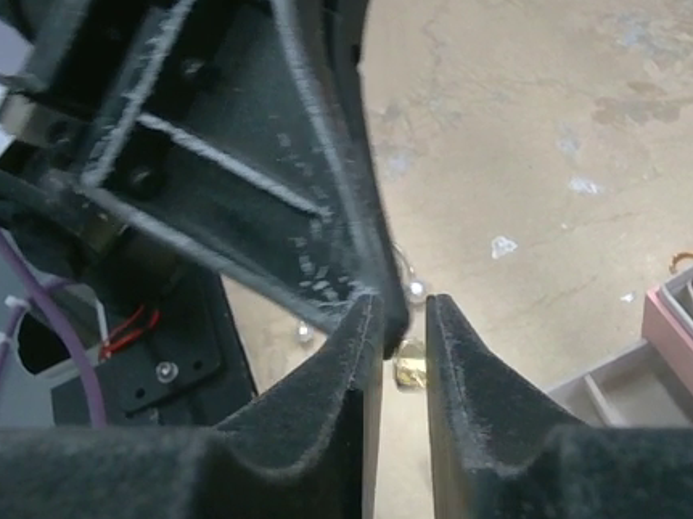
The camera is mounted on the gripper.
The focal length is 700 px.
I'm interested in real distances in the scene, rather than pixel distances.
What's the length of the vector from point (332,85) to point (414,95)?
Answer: 38.8 centimetres
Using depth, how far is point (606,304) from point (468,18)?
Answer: 28.9 centimetres
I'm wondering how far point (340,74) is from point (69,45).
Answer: 6.3 centimetres
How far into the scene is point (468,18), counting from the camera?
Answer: 57.0 centimetres
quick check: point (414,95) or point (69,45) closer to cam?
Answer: Point (69,45)
